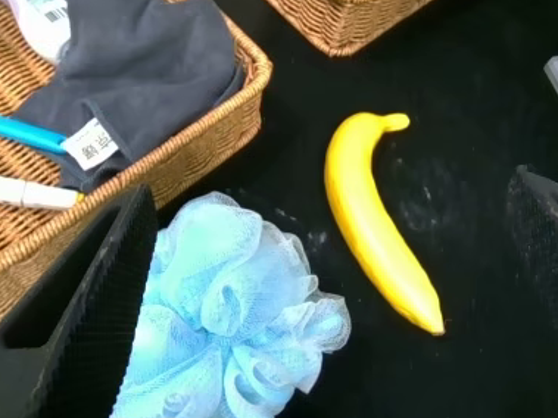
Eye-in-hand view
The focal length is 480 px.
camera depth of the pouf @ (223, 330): 23cm
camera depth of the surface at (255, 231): 24cm
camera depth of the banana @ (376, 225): 34cm
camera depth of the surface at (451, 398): 32cm
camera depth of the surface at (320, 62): 44cm
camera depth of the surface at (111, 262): 9cm
